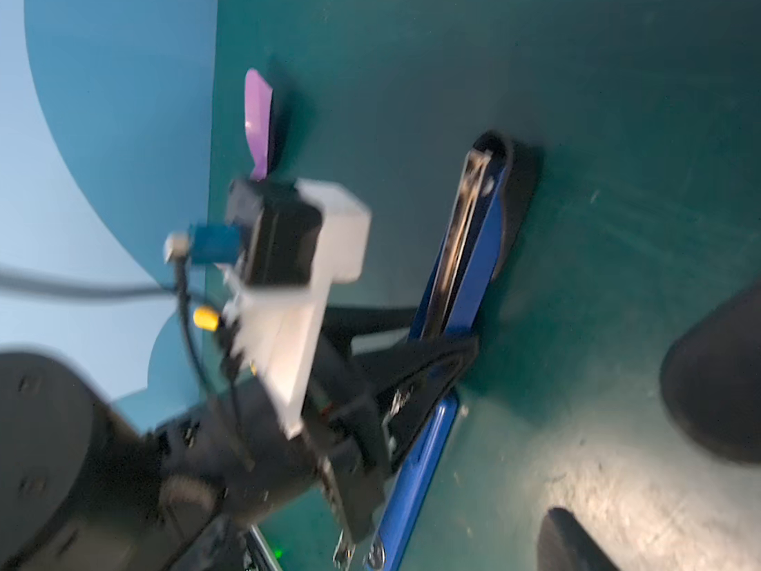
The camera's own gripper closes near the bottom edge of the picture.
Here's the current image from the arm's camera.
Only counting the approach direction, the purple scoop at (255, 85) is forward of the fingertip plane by 408 millimeters.
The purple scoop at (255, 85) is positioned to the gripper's left.
